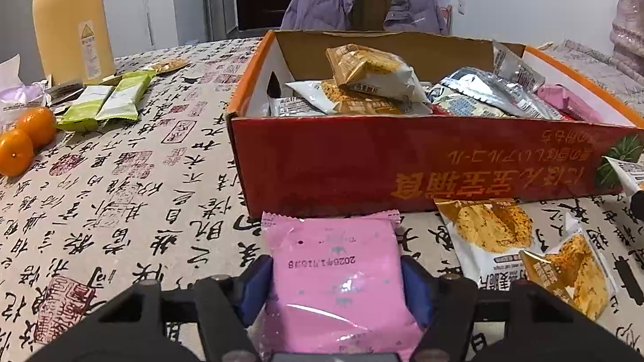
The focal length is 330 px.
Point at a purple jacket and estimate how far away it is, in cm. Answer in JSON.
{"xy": [323, 1], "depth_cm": 104.9}
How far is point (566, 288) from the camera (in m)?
0.121
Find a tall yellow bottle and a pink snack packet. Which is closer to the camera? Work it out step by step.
Tall yellow bottle: pixel (79, 31), depth ≈ 36.7 cm
Pink snack packet: pixel (335, 297), depth ≈ 12.7 cm
Depths: 12.7 < 36.7
Closer to the camera: pink snack packet
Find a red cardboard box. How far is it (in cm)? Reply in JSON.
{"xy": [313, 165], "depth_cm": 17.6}
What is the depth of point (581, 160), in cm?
19.1
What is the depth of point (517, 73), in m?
0.238
